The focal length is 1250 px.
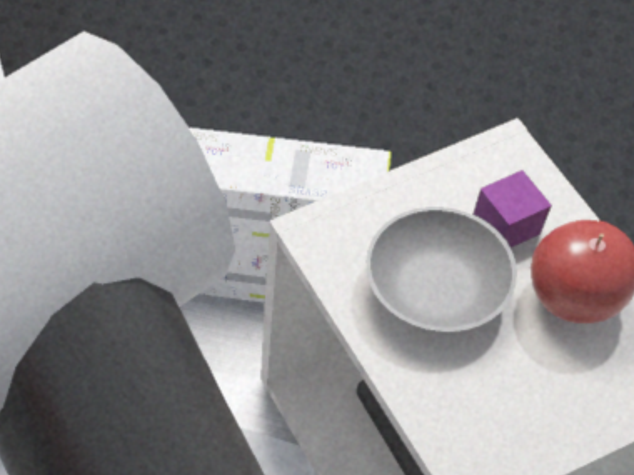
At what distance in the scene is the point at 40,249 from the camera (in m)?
0.362

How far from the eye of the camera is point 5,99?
0.385 m

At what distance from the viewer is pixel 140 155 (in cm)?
37.9

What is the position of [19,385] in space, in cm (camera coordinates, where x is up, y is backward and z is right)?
(-4.5, -36.7, -8.9)

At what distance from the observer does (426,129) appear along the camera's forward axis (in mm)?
2093

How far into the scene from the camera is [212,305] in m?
1.118

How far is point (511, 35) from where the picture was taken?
2221mm

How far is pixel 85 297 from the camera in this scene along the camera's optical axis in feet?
1.217

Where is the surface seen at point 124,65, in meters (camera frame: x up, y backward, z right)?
(0.054, -0.390, -0.060)

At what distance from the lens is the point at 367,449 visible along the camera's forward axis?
1036 millimetres

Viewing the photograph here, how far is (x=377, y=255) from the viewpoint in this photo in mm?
851

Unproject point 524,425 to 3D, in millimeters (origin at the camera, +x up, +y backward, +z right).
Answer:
(-120, -808, 130)
